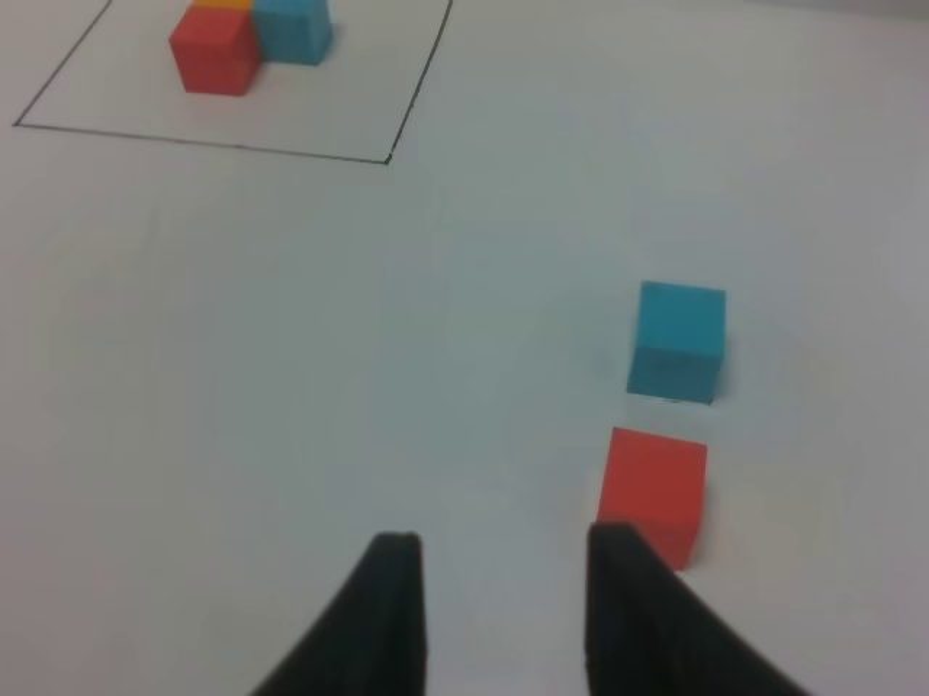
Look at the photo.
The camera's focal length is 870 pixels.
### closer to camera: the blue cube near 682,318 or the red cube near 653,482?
the red cube

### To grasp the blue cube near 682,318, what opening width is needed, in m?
0.04 m

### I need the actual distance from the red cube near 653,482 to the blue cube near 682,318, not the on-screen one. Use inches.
4 in

